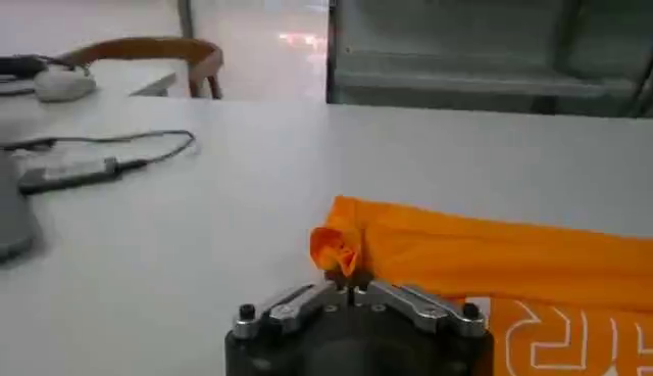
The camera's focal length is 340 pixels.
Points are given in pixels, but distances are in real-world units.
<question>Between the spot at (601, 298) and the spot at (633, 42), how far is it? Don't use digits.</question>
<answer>one hundred twenty-three centimetres</answer>
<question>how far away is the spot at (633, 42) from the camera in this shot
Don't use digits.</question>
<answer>one hundred three centimetres</answer>
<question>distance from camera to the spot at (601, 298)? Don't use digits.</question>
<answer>twenty-two centimetres</answer>
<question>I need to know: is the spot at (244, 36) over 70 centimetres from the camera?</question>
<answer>yes</answer>
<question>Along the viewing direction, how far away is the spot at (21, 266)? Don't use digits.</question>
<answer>twenty-three centimetres</answer>
